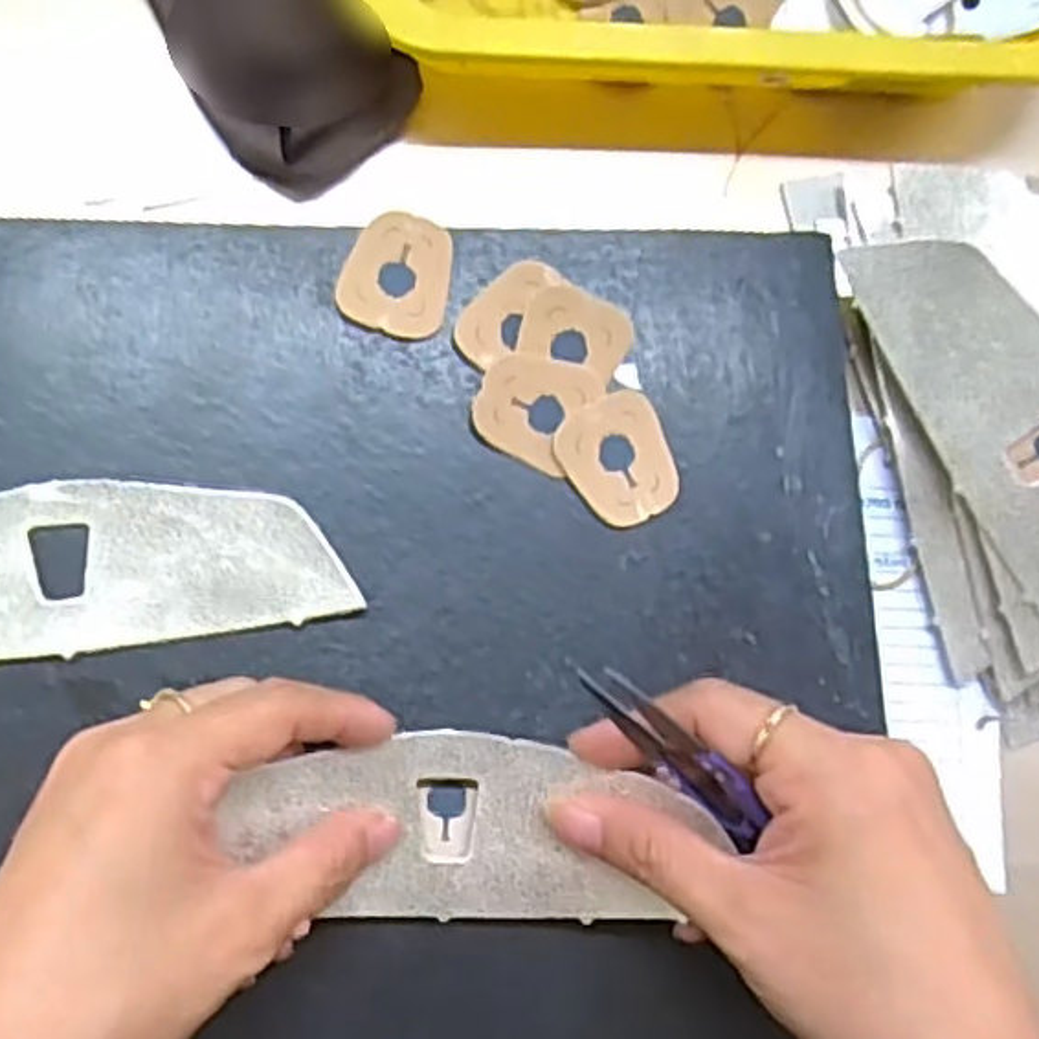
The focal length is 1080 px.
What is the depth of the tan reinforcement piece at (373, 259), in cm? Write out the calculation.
Edge pixels: (394, 211), (394, 338)
Physical span ≈ 4.0 cm
Span in the image = 338 − 211 = 127 px
Distance = focal length × physical span ÷ span in the image = 1080 × 4.0 ÷ 127 = 34.0 cm
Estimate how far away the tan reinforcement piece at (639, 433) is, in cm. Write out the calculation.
Edge pixels: (590, 401), (649, 520)
Physical span ≈ 4.1 cm
Span in the image = √((649 − 590)² + (520 − 401)²) = 133 px
Distance = focal length × physical span ÷ span in the image = 1080 × 4.1 ÷ 133 = 33.3 cm
